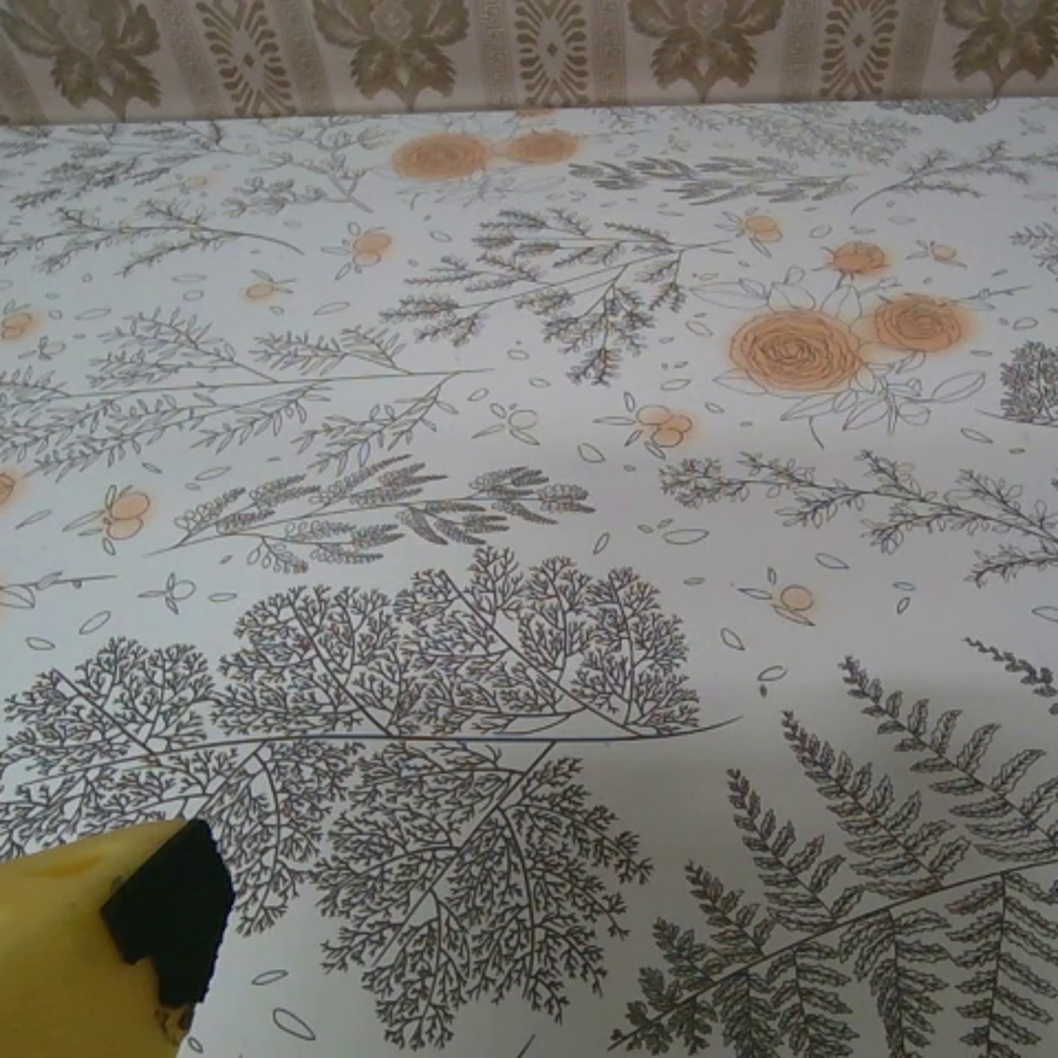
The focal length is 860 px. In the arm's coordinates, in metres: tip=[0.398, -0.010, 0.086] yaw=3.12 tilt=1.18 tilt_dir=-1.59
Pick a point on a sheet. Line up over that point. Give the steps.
Sheet: pixel (638, 549)
Going straight down, the gripper lands at: (657, 1019)
Offset right in the image ~ -0.002 m
Offset up in the image ~ 0.104 m
Image right, in the arm's axes = (cos(yaw), sin(yaw)) = (cos(3.12), sin(3.12)) = (-1.000, 0.022)
Image up, in the arm's axes = (-sin(yaw), cos(yaw)) = (-0.022, -1.000)
Move = offset right * image right + offset up * image up = -0.002 * (-1.000, 0.022) + 0.104 * (-0.022, -1.000) = (0.000, -0.104) m
Target = tip + move = (0.398, -0.010) + (0.000, -0.104) = (0.398, -0.114) m
Distance to move = sqrt(0.000**2 + (-0.104)**2) = 0.104 m
Lined up before the move (within 0.02 m)? 0.104 >= 0.02, so no
